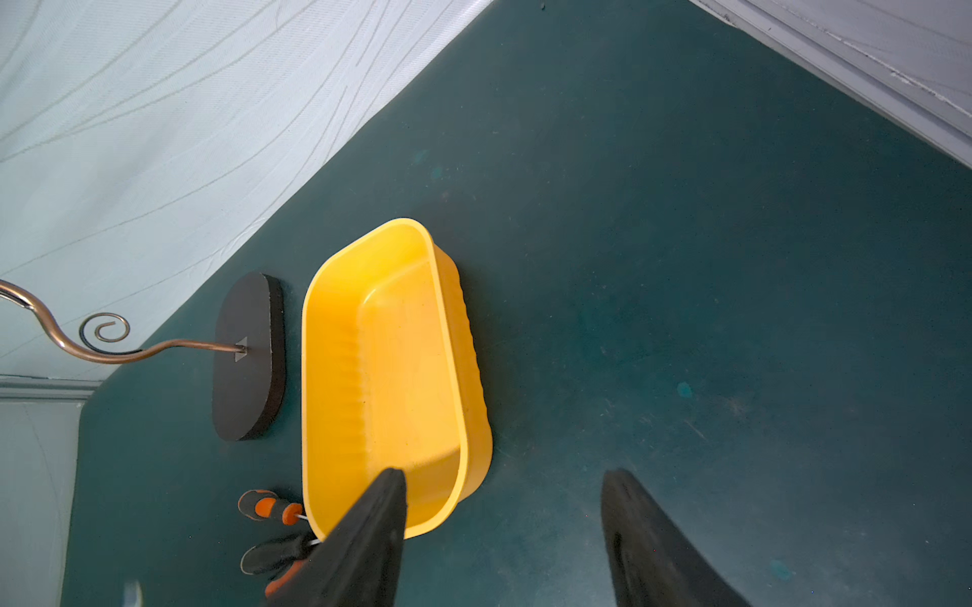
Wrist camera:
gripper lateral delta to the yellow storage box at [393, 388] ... Left by 0.10 meters.
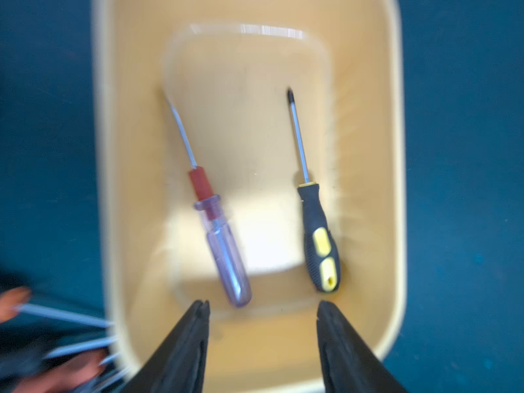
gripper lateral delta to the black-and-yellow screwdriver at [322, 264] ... Right by 0.05 meters.
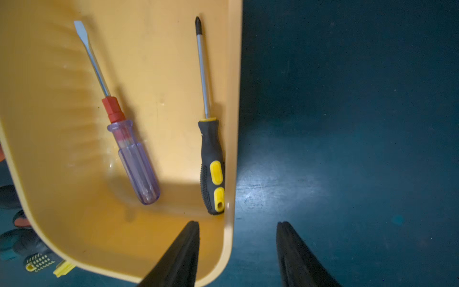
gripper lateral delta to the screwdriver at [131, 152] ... Left by 0.10 meters.
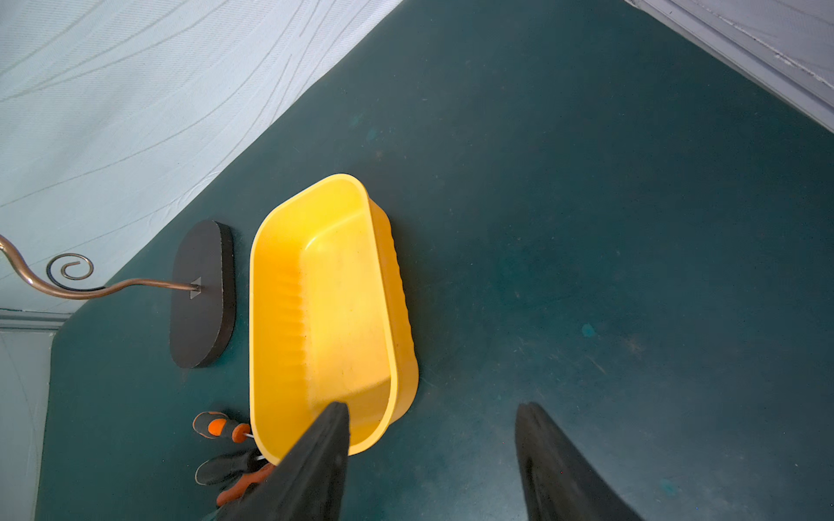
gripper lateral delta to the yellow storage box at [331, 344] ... Left by 0.10 meters.
